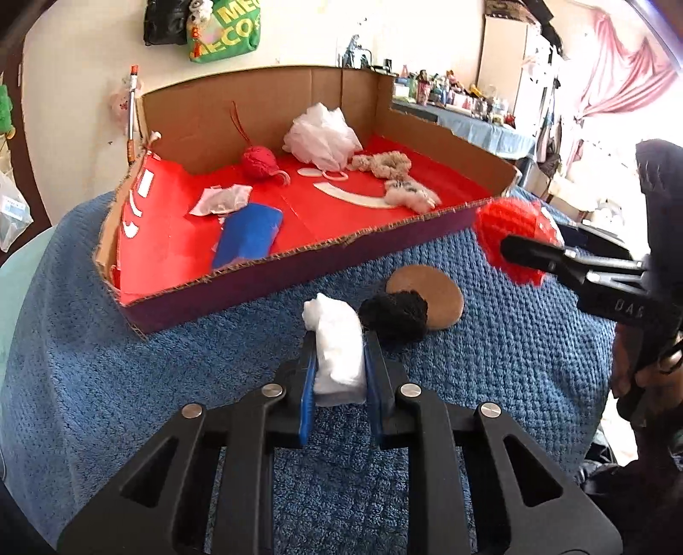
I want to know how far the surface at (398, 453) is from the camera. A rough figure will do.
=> 10 cm
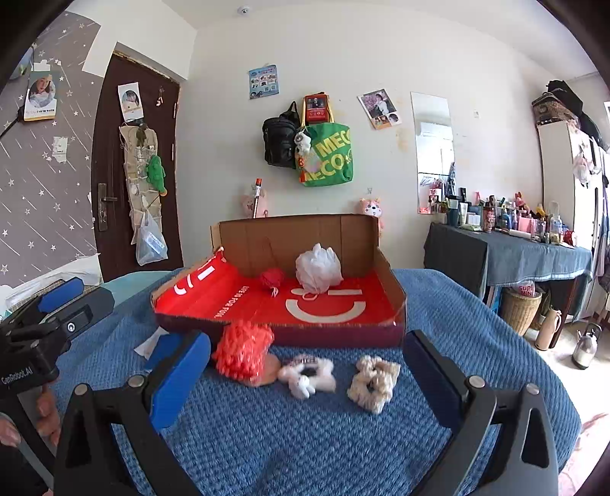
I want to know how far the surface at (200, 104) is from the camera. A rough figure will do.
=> 133 cm
